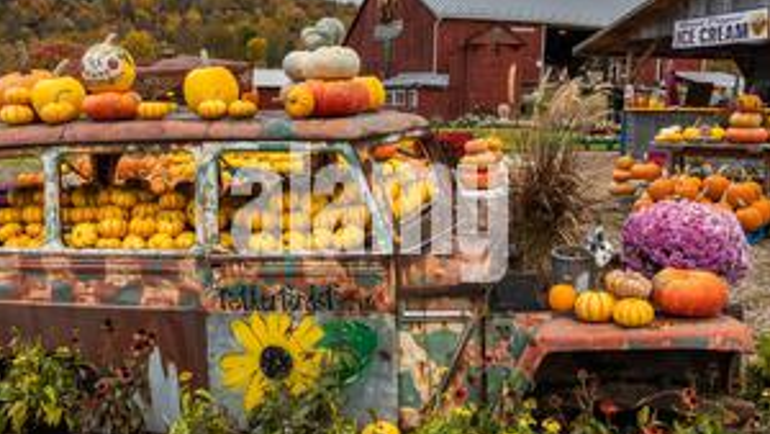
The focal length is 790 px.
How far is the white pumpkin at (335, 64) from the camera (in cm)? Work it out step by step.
Endpoints: (303, 64), (361, 63)
Real size ≈ 32.2 cm
Size in pixels = √((361 − 303)² + (64 − 63)²) = 58 px
Distance = focal length × real size / size in pixels = 790 × 32.2 / 58 = 438.6 cm
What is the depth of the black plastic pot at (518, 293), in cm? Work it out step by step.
Endpoints: (492, 290), (546, 290)
Real size ≈ 31.6 cm
Size in pixels = 546 − 492 = 54 px
Distance = focal length × real size / size in pixels = 790 × 31.6 / 54 = 462.3 cm
